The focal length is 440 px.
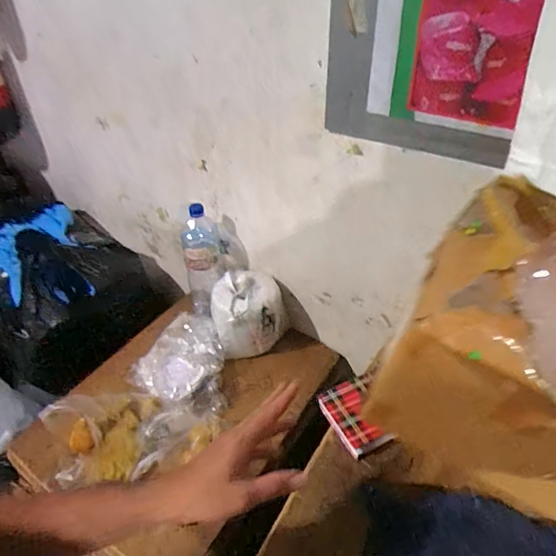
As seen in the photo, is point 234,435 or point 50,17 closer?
point 234,435

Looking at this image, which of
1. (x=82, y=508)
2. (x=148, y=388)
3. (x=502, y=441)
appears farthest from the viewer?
(x=148, y=388)

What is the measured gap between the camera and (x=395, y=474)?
0.622m

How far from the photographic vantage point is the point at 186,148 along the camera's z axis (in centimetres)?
104.3

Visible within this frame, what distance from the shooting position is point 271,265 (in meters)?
1.011

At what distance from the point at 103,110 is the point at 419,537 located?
109.8 centimetres

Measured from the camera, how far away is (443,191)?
72.2 cm

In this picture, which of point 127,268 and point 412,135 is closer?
point 412,135

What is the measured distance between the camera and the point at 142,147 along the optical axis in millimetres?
1115

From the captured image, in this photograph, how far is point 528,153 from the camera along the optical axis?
1.473ft

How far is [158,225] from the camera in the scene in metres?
1.183

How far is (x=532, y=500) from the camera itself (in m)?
0.484

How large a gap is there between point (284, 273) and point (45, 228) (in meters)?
0.707

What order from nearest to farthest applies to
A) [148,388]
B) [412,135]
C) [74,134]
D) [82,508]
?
[82,508] → [412,135] → [148,388] → [74,134]

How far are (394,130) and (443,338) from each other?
406 millimetres

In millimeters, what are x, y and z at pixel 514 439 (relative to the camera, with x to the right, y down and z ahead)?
(236, 162, 444)

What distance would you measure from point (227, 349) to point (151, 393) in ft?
0.645

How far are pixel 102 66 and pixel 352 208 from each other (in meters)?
0.629

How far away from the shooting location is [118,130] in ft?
3.675

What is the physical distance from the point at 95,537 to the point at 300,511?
11.60 inches

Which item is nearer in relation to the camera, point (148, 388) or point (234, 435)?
point (234, 435)

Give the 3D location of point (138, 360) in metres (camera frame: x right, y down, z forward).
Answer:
(-0.323, 0.190, 1.029)

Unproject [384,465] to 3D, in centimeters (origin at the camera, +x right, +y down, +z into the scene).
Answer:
(15.2, 26.7, 63.3)
